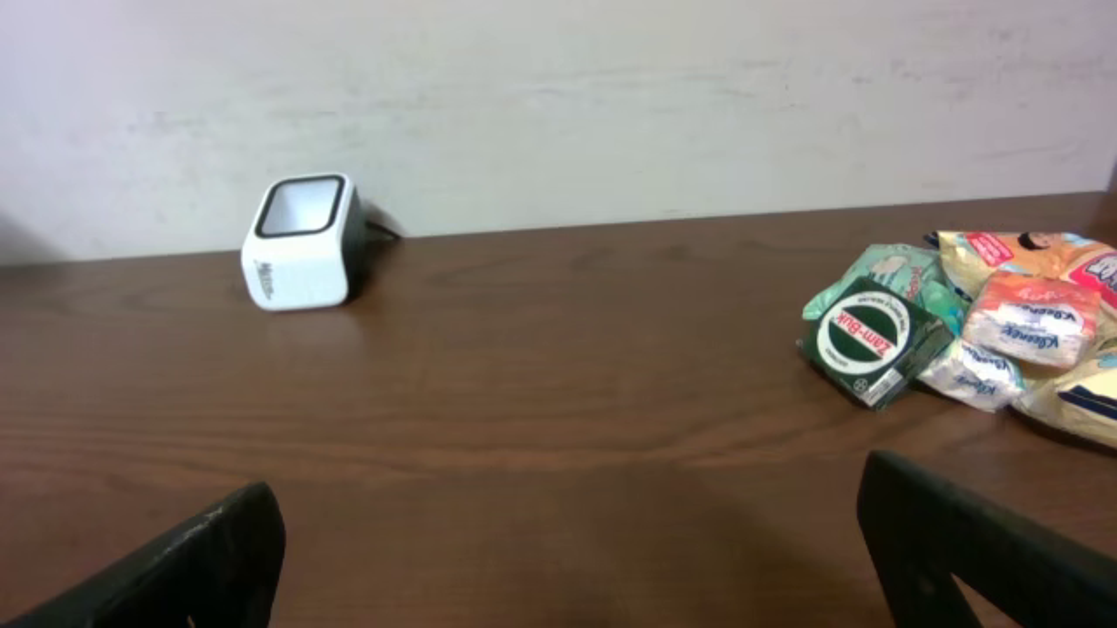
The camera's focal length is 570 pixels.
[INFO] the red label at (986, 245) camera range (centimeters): 37.3
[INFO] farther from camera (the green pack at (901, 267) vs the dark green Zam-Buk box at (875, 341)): green pack
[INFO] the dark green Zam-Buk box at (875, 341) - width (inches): 2.5
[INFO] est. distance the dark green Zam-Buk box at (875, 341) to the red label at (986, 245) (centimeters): 12.1
